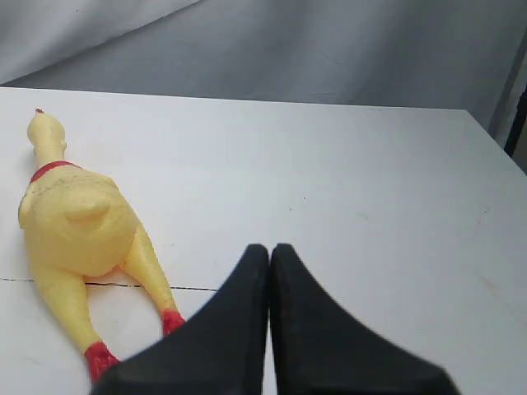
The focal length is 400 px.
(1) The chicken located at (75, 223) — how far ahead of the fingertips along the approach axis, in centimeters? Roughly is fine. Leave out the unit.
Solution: 17
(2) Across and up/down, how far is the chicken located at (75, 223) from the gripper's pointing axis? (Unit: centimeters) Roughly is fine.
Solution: 14 left, 6 down
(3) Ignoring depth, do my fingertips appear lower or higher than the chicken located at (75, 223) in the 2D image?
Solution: lower
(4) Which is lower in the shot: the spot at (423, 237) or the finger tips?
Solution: the finger tips
